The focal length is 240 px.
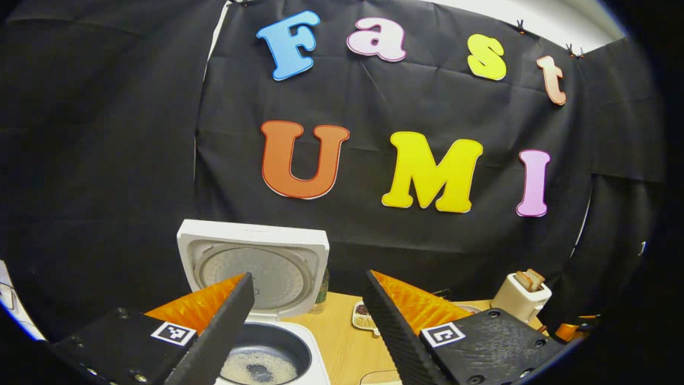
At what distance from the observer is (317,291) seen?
0.373 m

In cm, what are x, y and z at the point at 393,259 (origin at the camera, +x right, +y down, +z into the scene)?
(18.7, 27.4, 81.8)

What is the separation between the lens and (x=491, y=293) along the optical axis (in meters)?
0.766

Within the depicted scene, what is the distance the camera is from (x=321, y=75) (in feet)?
2.434

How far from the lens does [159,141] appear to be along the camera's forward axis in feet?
1.972

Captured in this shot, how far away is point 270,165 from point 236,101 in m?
0.305

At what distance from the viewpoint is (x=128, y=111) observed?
46.4 cm

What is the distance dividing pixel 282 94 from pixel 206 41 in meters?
0.428

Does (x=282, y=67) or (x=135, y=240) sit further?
(x=282, y=67)

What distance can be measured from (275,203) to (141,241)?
0.521 metres

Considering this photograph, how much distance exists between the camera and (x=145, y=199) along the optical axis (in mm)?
590

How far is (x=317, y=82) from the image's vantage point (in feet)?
2.454

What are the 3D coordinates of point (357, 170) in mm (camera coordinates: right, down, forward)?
(52, -83, 790)

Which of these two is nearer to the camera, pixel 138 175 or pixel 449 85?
pixel 138 175

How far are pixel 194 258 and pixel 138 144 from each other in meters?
0.554

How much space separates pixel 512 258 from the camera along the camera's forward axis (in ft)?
2.431

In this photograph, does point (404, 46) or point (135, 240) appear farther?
point (404, 46)
